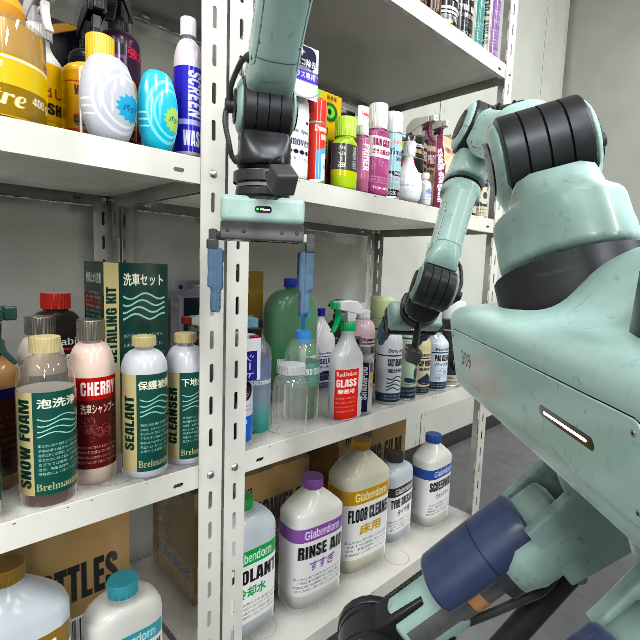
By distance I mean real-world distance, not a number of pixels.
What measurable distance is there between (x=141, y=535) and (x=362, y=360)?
74.5cm

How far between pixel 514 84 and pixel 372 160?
1.820 meters

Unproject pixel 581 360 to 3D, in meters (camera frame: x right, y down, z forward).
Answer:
(0.150, 0.023, 0.264)

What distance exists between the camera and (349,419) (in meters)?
0.930

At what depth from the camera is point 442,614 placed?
0.478 m

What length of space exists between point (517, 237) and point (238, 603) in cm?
72.2

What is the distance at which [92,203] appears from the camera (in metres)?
0.965

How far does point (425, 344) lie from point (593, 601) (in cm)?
79.8

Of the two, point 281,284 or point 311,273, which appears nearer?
point 311,273

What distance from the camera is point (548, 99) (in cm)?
255.8

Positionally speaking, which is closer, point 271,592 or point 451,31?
point 271,592

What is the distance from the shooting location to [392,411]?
1025mm

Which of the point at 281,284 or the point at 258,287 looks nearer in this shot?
the point at 258,287

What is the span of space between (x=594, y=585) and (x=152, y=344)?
132.9 centimetres

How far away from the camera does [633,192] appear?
245.2 centimetres

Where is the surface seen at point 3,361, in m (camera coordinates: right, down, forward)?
(-0.405, 0.053, 0.591)

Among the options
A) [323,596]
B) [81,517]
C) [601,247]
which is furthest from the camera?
[323,596]

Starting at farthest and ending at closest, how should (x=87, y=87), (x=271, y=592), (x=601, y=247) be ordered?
(x=271, y=592) > (x=87, y=87) > (x=601, y=247)

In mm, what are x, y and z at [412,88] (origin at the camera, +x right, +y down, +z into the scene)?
(273, -684, 1365)

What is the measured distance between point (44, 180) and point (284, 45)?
581 mm

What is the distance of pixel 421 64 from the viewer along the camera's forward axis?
120.4 cm

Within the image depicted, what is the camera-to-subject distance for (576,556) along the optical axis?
0.441 m

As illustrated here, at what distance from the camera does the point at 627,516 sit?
230mm
